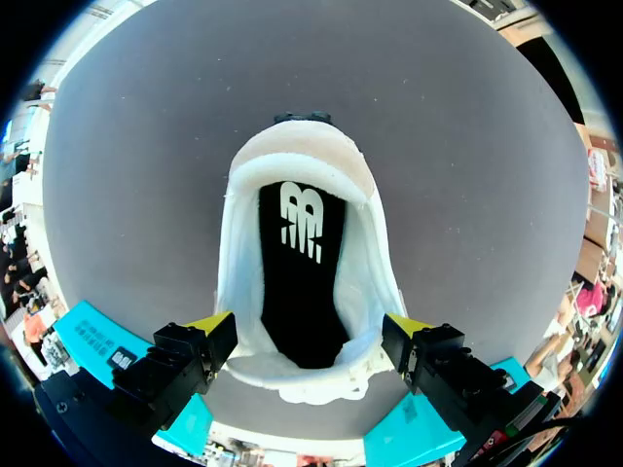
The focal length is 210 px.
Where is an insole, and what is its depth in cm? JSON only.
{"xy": [302, 218], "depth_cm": 14.1}
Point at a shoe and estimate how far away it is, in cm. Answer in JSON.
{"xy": [308, 286], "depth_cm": 15.4}
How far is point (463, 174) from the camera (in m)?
0.16
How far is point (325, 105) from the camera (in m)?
0.15
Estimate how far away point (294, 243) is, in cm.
14.9
